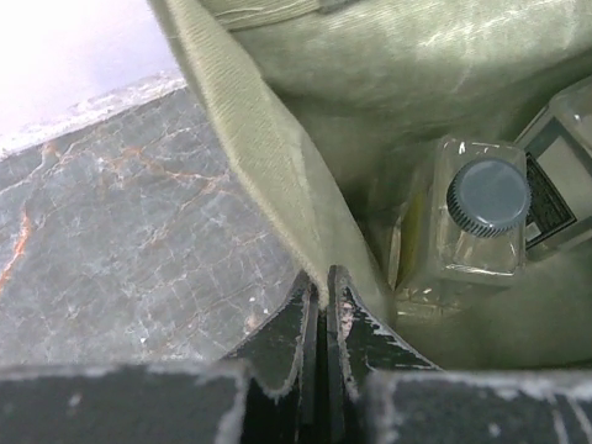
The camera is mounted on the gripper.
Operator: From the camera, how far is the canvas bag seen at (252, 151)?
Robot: 12.5 cm.
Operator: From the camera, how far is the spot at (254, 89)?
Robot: 13.7 cm.
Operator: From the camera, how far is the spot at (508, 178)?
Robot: 20.8 cm.
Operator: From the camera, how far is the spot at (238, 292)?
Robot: 38.0 cm.
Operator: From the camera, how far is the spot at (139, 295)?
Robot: 38.4 cm.
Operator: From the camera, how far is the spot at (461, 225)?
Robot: 20.9 cm.
